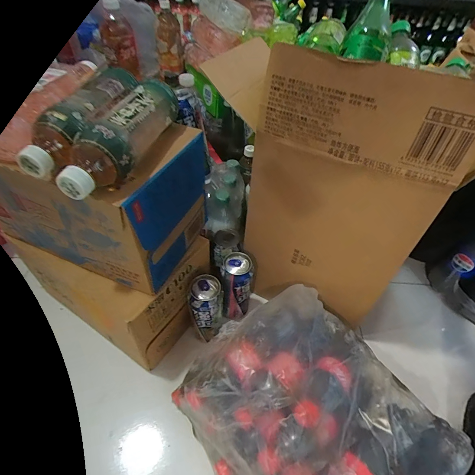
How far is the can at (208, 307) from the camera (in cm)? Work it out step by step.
Edge pixels: (203, 274), (207, 342)
Physical size ~ 13.2 cm
Size in the image = sqrt((207 - 203)**2 + (342 - 274)**2) = 68 px
Focal length ~ 290 px
Depth = focal length * physical size / size in the image = 290 * 13.2 / 68 = 56.3 cm
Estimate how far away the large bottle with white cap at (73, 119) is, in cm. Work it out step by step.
Edge pixels: (118, 67), (25, 173)
Physical size ~ 17.5 cm
Size in the image = sqrt((118 - 25)**2 + (173 - 67)**2) = 141 px
Depth = focal length * physical size / size in the image = 290 * 17.5 / 141 = 36.0 cm
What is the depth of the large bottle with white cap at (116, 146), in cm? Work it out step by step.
Edge pixels: (163, 82), (68, 197)
Physical size ~ 17.5 cm
Size in the image = sqrt((163 - 68)**2 + (197 - 82)**2) = 149 px
Depth = focal length * physical size / size in the image = 290 * 17.5 / 149 = 34.1 cm
